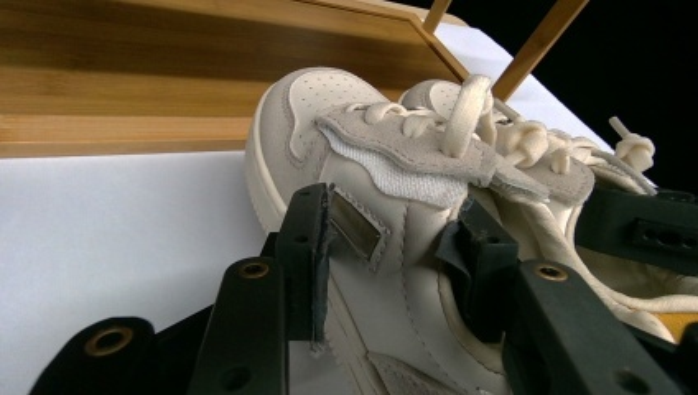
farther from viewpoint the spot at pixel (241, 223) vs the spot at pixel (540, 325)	the spot at pixel (241, 223)
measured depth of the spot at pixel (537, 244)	9.8 centimeters
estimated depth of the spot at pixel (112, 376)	5.0 centimeters
